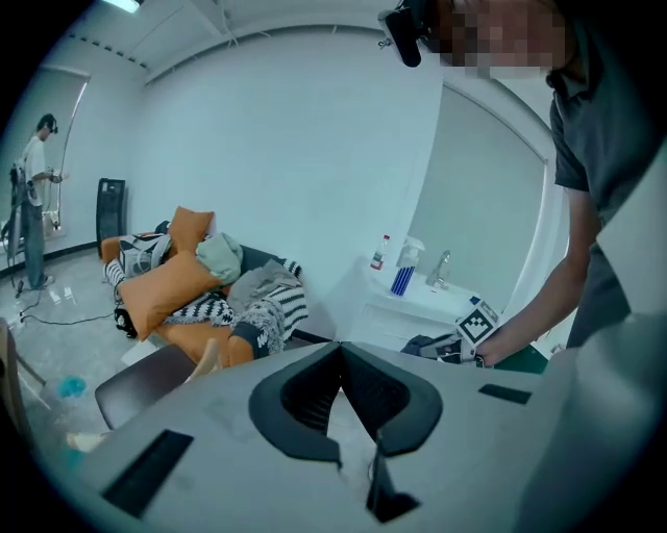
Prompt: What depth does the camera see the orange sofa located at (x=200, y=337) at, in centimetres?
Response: Roughly 54.5 centimetres

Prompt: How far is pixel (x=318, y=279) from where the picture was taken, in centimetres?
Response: Roughly 108.0 centimetres

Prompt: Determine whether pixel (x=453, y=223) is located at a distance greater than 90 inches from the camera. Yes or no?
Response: No

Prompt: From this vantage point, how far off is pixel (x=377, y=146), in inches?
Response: Roughly 32.4 inches

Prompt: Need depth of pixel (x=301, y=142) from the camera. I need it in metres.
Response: Roughly 0.849 metres

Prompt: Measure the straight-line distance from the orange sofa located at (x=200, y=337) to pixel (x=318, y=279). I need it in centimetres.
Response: Roughly 76.3 centimetres

